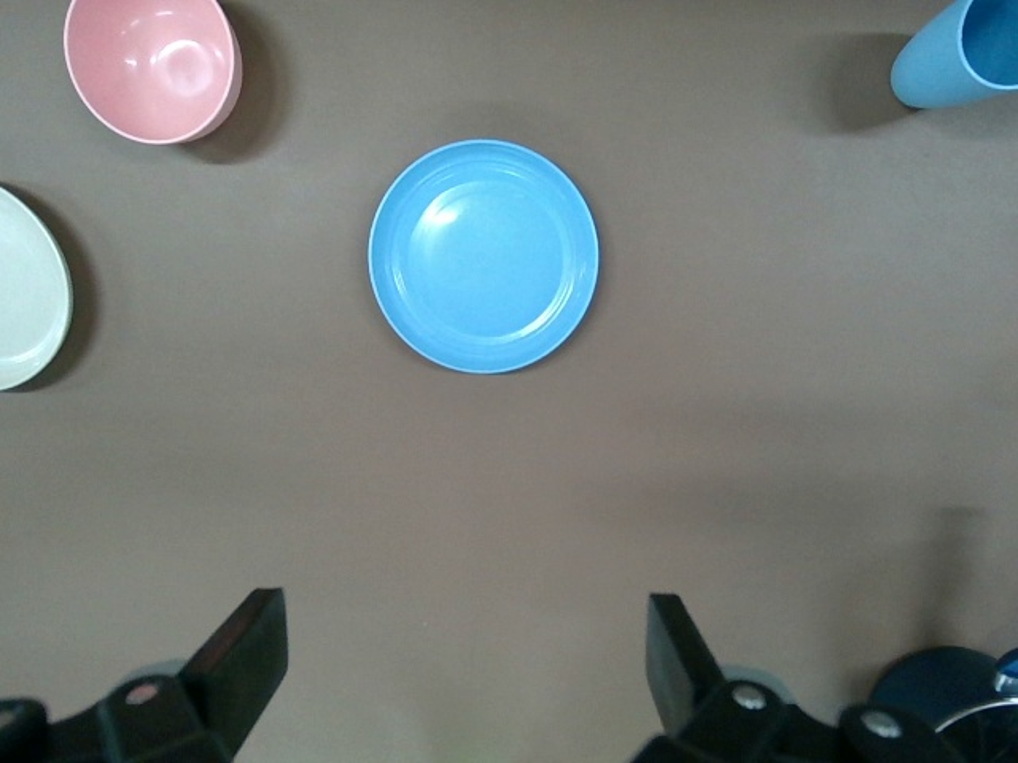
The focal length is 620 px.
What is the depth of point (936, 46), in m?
0.445
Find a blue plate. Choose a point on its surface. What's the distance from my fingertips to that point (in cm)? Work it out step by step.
Where the fingertips would meet: at (472, 608), depth ≈ 16.4 cm
Blue plate: at (482, 258), depth ≈ 54.8 cm
Forward = object depth − fingertip depth = 54.8 − 16.4 = 38.4 cm
Right of the fingertips ≈ -1.6 cm
Down from the fingertips ≈ -17.2 cm
Total distance = √(forward² + right² + down²) = √(38.4² + (-1.6)² + (-17.2)²) = 42.1 cm
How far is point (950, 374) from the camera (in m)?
0.555
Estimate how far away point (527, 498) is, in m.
0.594
